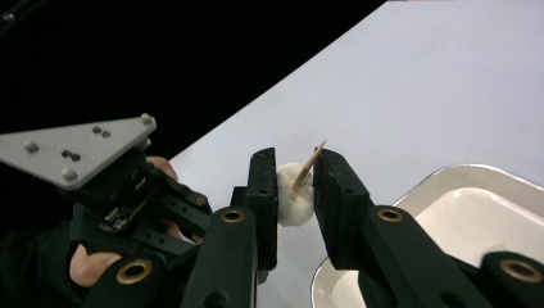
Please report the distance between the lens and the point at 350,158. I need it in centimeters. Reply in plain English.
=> The distance from the camera to the point at 350,158 is 27.7 cm.
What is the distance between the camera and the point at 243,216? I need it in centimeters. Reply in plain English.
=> As far as I can tell, the point at 243,216 is 7.1 cm from the camera.
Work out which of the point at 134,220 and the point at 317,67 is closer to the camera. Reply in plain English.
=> From the camera's viewpoint, the closer of the point at 134,220 and the point at 317,67 is the point at 134,220.
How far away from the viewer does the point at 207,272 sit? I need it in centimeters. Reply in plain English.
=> The point at 207,272 appears at a camera distance of 5.4 cm.
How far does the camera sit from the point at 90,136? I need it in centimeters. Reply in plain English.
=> In this image, the depth of the point at 90,136 is roughly 14.8 cm.
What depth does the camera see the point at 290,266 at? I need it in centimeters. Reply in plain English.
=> The point at 290,266 has a depth from the camera of 22.7 cm.
